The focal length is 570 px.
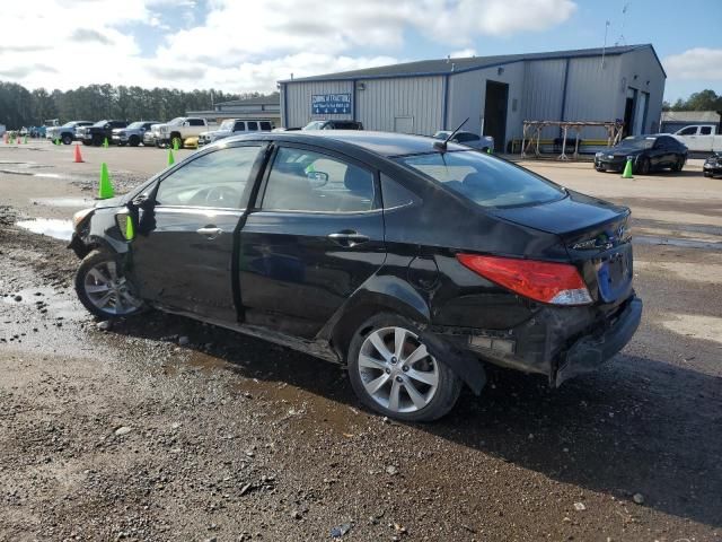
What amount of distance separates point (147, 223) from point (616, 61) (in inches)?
1460

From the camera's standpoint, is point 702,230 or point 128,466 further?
point 702,230

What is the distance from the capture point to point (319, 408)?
3564 millimetres

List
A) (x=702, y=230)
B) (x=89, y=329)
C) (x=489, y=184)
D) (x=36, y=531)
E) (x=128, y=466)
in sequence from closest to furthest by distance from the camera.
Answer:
(x=36, y=531) < (x=128, y=466) < (x=489, y=184) < (x=89, y=329) < (x=702, y=230)

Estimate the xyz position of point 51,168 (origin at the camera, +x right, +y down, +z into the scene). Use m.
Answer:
(-11.21, -3.69, 20.55)

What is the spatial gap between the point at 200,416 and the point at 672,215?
1135cm

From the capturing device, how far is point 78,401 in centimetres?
362

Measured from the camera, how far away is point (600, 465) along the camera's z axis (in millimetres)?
2973

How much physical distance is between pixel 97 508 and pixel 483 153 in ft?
11.2

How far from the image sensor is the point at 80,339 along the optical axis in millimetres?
4625

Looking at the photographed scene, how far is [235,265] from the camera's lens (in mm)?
3877

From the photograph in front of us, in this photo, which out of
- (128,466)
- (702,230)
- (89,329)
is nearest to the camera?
(128,466)

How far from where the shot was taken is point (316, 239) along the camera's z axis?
11.4ft

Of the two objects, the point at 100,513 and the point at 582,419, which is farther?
the point at 582,419

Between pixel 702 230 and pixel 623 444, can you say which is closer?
pixel 623 444

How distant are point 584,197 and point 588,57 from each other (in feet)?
120

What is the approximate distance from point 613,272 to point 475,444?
1.25 m

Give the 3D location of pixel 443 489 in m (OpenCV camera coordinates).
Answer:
(0.41, 1.08, 2.80)

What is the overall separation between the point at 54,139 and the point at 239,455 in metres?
50.3

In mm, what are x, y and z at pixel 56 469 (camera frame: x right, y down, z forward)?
(-1570, 1022, 2932)

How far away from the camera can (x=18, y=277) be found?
640cm

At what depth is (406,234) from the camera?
319 cm

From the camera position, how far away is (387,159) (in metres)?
3.44
